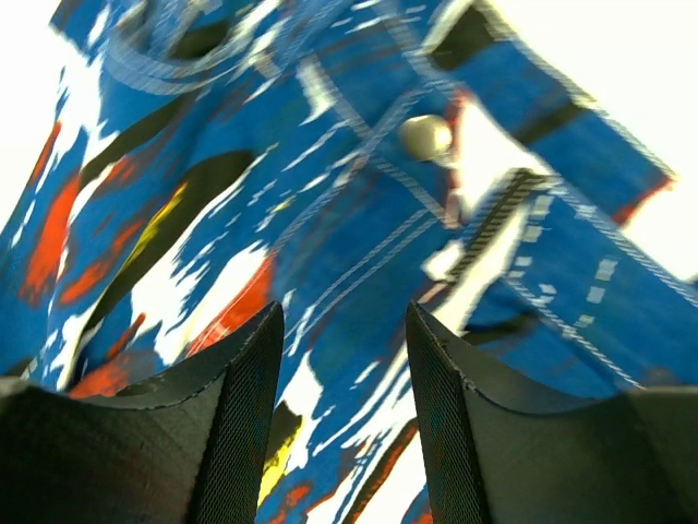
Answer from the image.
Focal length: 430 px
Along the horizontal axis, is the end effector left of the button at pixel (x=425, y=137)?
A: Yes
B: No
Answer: A: Yes
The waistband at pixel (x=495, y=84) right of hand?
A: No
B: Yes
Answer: B: Yes
